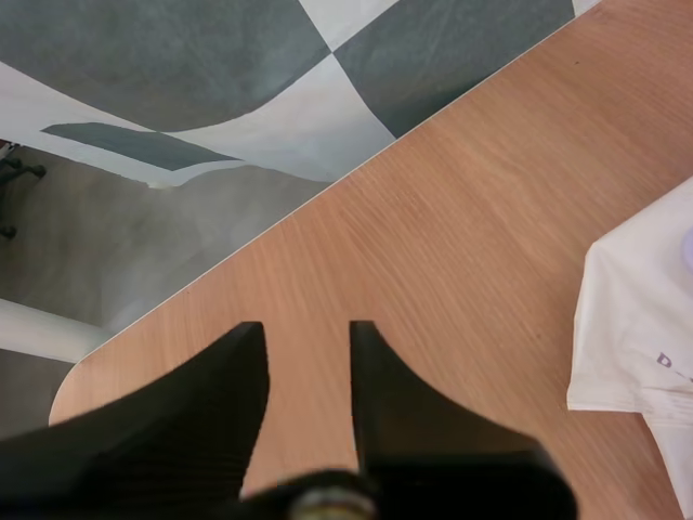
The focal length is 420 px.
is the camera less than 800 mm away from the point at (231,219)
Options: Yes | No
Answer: No
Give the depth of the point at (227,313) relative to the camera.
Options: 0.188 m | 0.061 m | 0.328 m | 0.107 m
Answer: 0.328 m
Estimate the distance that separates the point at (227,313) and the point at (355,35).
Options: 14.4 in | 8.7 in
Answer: 8.7 in
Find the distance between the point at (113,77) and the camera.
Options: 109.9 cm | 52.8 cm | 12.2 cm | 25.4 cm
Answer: 25.4 cm
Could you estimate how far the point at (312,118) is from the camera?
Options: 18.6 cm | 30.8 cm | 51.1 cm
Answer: 30.8 cm
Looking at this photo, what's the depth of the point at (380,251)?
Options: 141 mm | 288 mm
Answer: 288 mm
